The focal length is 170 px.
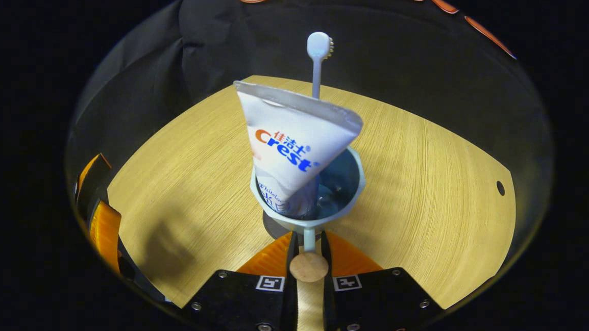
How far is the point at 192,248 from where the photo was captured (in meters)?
0.19

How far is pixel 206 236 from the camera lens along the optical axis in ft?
0.67

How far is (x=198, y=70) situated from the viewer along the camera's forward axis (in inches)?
23.45

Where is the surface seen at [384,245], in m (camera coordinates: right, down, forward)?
(0.121, 0.122, 0.180)

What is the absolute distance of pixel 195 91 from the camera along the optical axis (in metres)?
0.69

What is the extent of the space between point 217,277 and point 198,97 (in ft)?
3.14

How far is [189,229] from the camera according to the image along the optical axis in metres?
0.21

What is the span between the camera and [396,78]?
329 millimetres

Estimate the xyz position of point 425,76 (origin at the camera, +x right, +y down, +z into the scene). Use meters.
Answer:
(0.326, -0.267, 0.272)

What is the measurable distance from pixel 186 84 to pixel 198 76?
97 mm

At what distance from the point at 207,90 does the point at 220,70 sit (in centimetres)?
14.4

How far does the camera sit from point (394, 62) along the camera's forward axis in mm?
295

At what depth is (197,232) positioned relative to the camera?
0.685ft
